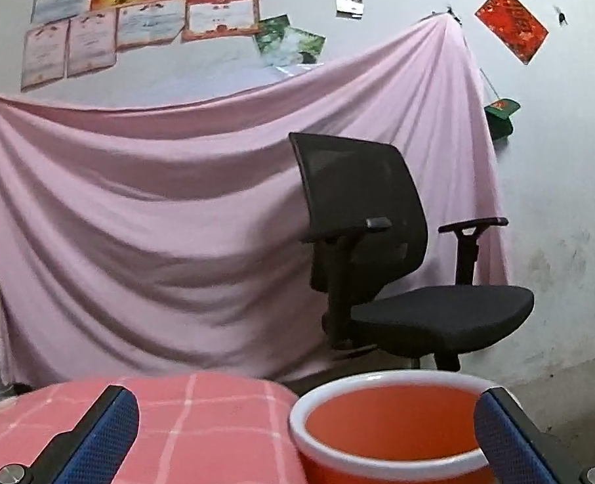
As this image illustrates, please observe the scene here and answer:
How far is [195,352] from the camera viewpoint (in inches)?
47.00

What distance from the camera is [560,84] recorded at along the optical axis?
1493mm

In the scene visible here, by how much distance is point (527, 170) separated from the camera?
1448 mm

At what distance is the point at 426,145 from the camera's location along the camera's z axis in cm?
134.1

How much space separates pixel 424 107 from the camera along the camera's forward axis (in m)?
1.353

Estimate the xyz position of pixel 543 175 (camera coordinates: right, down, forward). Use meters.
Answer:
(1.033, -0.300, 1.459)

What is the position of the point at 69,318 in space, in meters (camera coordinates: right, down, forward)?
(-0.734, 0.232, 1.129)

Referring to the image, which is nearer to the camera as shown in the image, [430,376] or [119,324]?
[430,376]

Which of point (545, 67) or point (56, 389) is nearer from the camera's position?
point (56, 389)

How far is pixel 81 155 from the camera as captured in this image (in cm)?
117.4

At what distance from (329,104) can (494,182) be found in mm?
643

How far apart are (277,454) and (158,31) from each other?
143.5 centimetres

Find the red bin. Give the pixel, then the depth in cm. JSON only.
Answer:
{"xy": [391, 478], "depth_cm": 30.4}

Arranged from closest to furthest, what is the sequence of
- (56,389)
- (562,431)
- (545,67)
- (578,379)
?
(56,389)
(562,431)
(578,379)
(545,67)

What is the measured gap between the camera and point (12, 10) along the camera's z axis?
3.881 feet

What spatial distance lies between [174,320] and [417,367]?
73.7cm

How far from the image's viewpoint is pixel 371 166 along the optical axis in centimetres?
121.5

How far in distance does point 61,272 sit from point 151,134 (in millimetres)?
532
